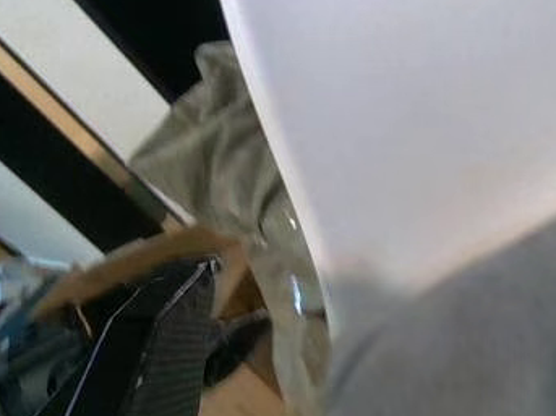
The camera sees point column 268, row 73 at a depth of 50.7 cm.
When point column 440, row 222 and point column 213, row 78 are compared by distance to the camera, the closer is point column 440, row 222.
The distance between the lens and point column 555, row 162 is 45.0 cm.
